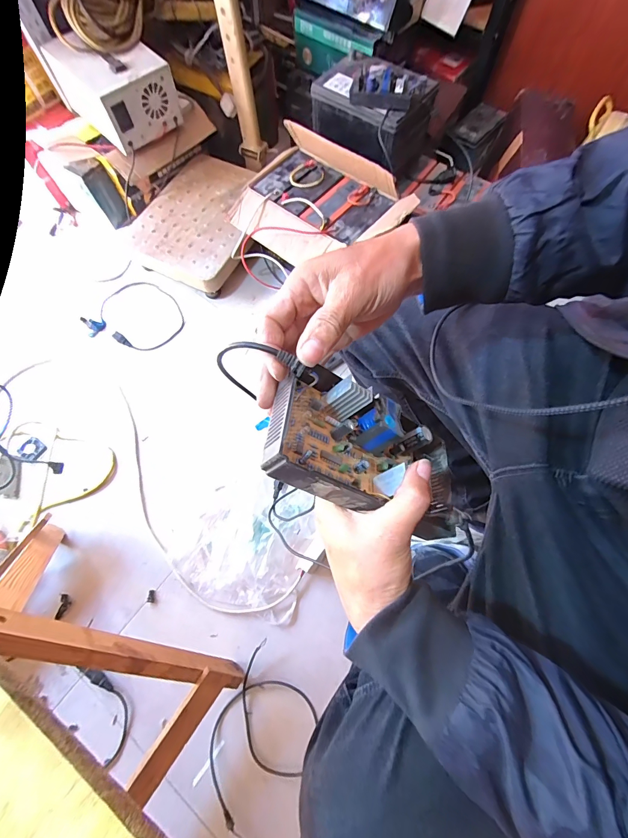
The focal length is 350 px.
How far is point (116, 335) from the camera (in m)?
0.948
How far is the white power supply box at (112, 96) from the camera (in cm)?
88.5
